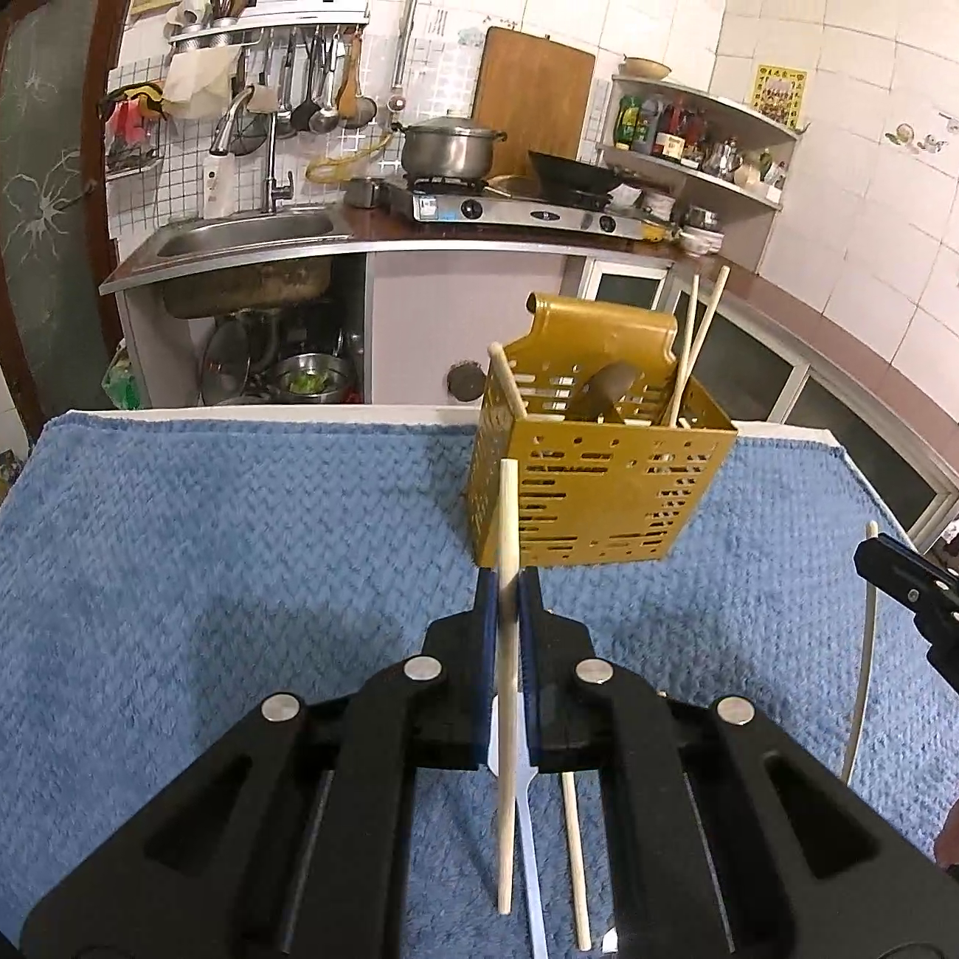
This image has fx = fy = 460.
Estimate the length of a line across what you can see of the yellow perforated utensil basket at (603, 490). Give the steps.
Physical size ~ 18.2 cm
Opposite edges: (585, 563), (625, 306)
Size in pixels = sqrt((625 - 585)**2 + (563 - 306)**2) = 260 px
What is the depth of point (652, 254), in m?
1.233
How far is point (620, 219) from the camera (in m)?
1.158
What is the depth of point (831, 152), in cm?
101.7
